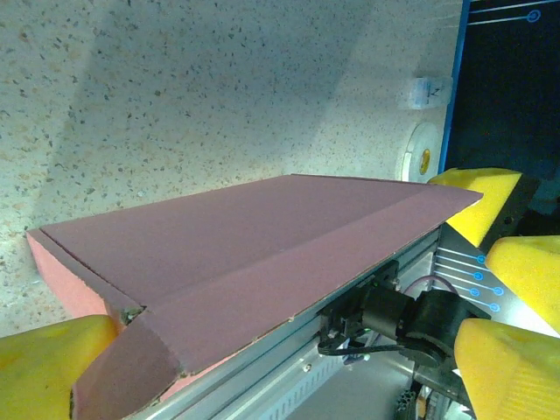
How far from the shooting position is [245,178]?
0.28 meters

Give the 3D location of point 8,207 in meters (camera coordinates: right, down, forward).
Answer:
(-0.133, -0.001, 0.164)

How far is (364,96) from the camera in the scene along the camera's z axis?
1.256 feet

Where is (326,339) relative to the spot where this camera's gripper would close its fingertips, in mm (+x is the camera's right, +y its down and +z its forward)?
(57, 128, 330)

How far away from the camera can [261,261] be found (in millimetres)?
109

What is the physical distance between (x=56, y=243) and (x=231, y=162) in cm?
14.0

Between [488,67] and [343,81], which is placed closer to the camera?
[343,81]

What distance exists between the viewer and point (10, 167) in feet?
0.53

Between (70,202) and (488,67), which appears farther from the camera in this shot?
(488,67)

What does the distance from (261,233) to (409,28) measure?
1.360ft

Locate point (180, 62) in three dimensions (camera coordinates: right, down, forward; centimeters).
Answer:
(-6.3, -9.3, 21.4)

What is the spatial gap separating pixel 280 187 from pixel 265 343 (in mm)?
188

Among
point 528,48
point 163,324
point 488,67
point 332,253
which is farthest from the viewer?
point 488,67

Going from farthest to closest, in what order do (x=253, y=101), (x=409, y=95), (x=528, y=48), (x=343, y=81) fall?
(x=528, y=48)
(x=409, y=95)
(x=343, y=81)
(x=253, y=101)

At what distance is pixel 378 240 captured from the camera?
0.421ft

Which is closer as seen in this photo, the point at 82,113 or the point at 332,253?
the point at 332,253

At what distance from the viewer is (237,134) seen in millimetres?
260

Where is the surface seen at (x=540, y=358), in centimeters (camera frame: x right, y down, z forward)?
(5.2, 2.9, 6.7)

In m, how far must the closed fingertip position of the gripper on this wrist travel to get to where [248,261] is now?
0.03

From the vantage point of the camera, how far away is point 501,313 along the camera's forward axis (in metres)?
0.66

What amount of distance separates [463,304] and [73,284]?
0.42 meters

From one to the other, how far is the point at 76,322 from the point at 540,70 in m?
0.71

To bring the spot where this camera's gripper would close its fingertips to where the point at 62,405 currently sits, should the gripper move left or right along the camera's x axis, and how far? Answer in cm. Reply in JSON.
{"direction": "left", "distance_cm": 4.8}

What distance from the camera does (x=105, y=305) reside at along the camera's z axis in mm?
95

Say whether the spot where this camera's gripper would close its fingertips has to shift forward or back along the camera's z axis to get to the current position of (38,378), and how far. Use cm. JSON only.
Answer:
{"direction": "back", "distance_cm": 2.7}

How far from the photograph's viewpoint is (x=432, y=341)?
15.25 inches

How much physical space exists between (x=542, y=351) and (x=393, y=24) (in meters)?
0.42
